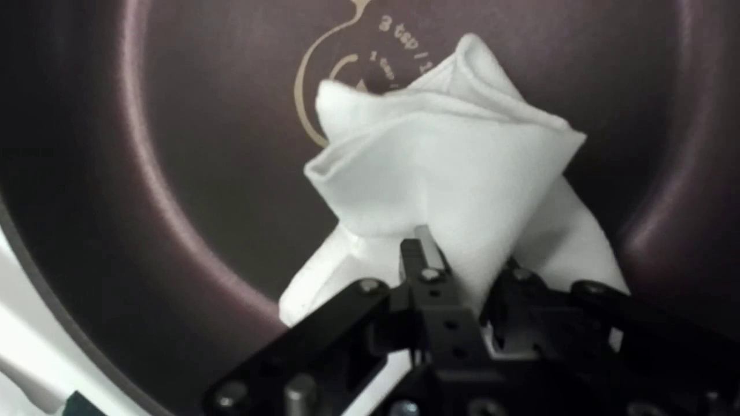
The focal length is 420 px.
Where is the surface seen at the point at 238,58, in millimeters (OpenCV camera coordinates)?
(-59, -68, 191)

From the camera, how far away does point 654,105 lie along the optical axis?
0.520 feet

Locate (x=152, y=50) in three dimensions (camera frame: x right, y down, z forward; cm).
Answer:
(-10.2, -7.5, 20.1)

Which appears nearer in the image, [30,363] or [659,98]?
[659,98]

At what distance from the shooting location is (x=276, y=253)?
0.209m

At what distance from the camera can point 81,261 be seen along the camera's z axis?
0.609 ft

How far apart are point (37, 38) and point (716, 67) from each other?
0.915 ft

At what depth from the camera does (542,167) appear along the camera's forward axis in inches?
5.16

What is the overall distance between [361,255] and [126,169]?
0.419ft

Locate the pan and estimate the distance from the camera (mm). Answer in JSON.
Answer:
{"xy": [225, 151], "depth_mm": 203}

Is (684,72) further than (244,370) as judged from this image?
Yes

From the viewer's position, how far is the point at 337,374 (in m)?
0.106

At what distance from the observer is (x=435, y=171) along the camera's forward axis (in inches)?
5.83

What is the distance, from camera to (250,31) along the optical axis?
0.613 feet

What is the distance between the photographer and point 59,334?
247 mm

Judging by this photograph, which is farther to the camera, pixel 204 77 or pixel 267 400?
pixel 204 77

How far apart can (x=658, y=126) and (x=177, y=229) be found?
0.708ft

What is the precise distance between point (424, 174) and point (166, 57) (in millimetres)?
138
